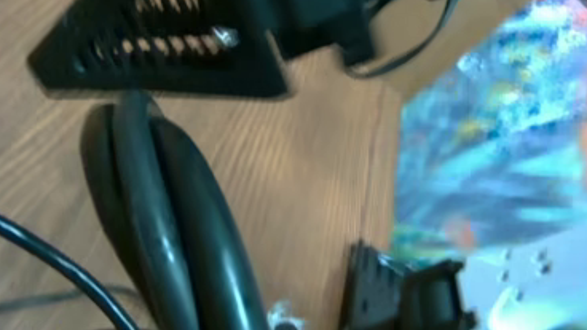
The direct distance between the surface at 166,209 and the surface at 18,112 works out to forty-six centimetres.
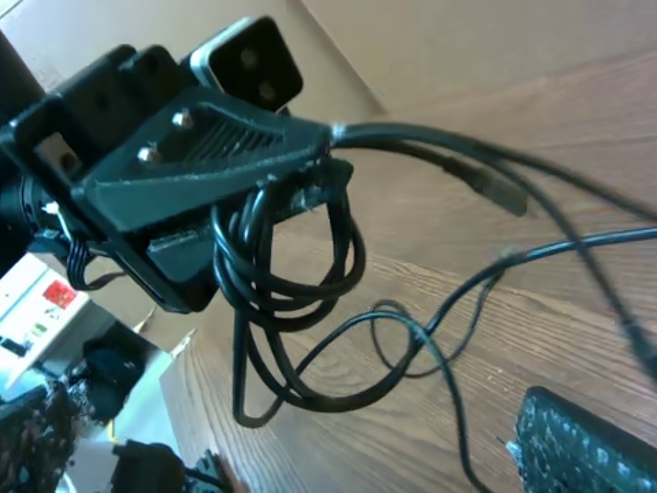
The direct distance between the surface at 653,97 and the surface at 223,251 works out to fifty-seven centimetres.
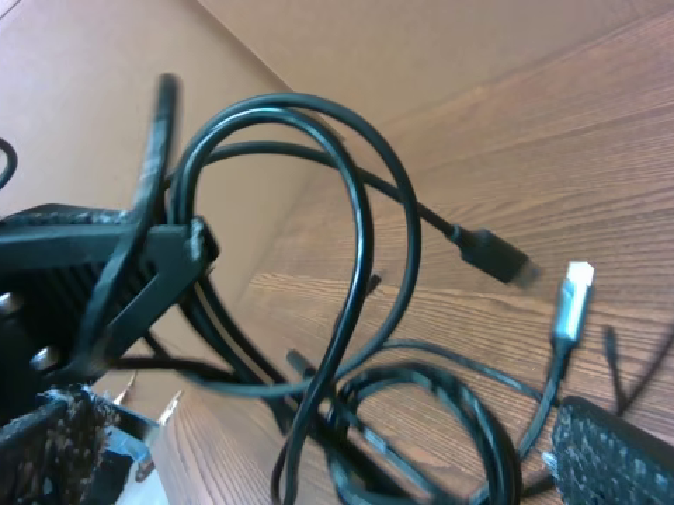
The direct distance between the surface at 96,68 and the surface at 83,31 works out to seven centimetres.
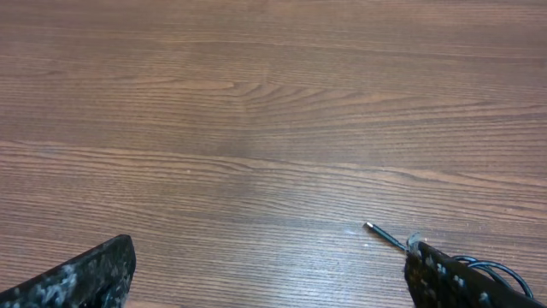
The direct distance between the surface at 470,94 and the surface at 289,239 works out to thirty-four centimetres.
